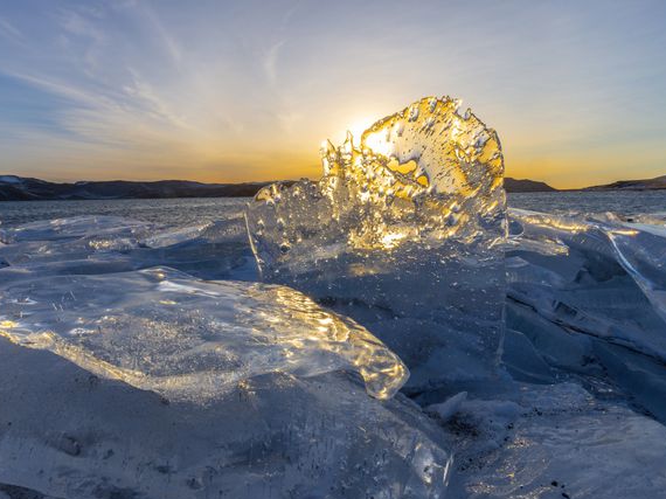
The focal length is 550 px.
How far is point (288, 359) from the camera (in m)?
0.57
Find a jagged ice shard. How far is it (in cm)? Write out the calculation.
Location: (400, 238)
Edges: (327, 143), (495, 365)
Size in pixels = √((495 − 327)² + (365 − 143)²) = 278 px
Actual size ≈ 50.4 cm
Depth = focal length × actual size / size in pixels = 550 × 50.4 / 278 = 99.7 cm
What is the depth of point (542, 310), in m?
1.01
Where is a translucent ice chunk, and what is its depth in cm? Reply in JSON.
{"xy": [184, 331], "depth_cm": 61.5}
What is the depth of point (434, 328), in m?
0.85
